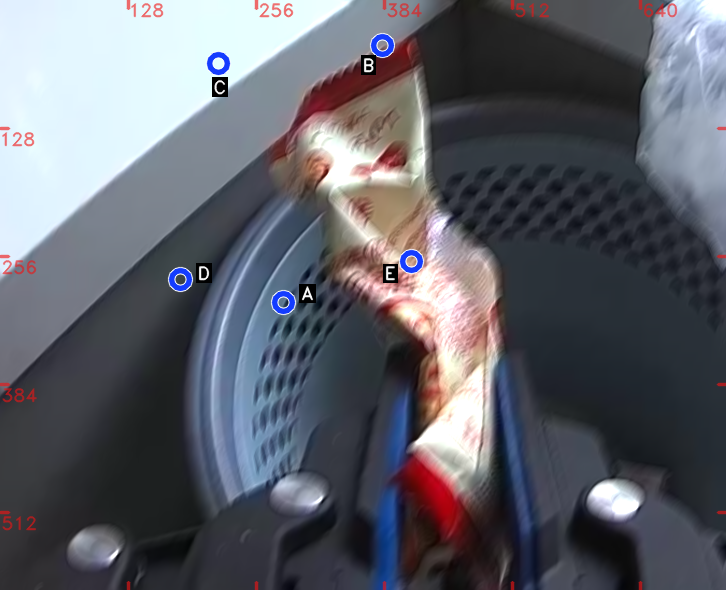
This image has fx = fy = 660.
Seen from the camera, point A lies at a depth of twenty-eight centimetres.
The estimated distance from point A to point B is twelve centimetres.
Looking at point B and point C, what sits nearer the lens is point C.
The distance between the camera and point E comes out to twelve centimetres.
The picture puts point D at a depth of twenty-five centimetres.
